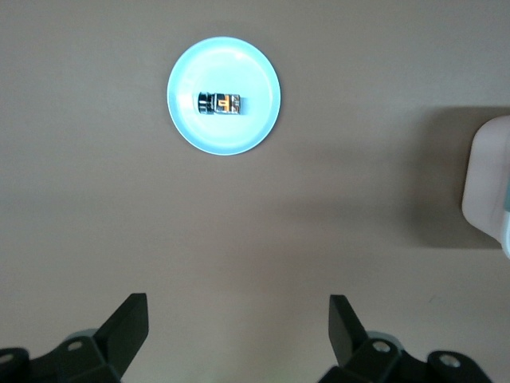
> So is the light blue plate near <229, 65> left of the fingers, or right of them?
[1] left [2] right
[1] left
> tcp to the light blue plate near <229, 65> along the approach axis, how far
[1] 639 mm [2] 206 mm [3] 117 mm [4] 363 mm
[4] 363 mm
